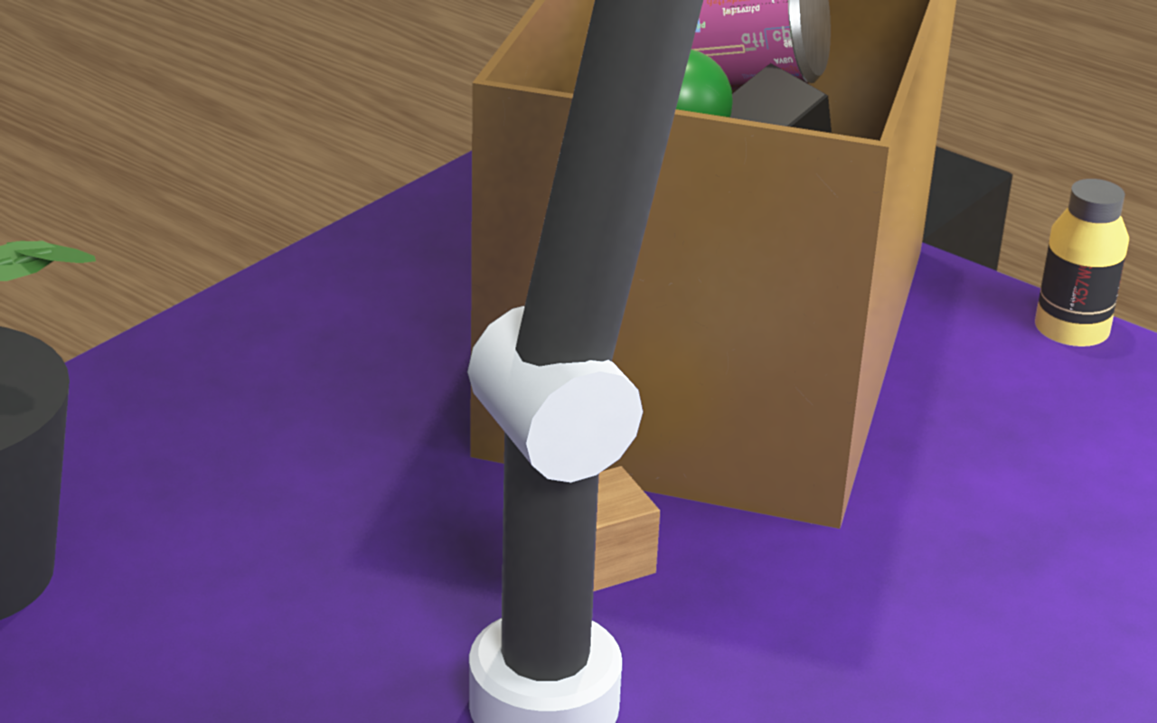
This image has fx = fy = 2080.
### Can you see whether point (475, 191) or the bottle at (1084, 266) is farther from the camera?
bottle at (1084, 266)

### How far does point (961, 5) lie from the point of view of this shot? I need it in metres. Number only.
3.86

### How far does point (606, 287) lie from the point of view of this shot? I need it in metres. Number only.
0.81

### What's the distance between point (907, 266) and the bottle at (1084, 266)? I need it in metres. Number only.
0.10

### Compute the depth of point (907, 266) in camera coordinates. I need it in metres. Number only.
1.21

